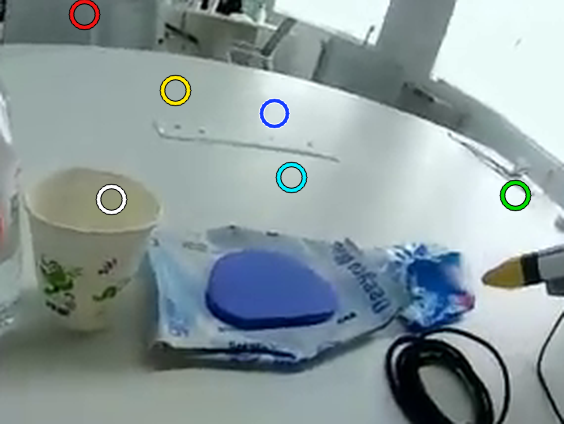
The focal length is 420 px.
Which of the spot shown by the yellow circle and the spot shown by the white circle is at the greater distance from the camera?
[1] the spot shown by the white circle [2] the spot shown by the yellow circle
2
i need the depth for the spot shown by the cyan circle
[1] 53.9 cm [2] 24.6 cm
1
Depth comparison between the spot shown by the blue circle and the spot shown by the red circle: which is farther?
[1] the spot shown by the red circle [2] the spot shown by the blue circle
1
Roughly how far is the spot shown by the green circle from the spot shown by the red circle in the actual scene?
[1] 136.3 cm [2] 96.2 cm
1
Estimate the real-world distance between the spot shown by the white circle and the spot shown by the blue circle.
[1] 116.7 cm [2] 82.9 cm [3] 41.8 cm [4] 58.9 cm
4
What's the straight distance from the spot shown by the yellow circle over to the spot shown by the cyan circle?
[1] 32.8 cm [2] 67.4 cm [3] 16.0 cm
1
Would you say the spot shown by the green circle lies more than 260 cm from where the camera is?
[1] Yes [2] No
2
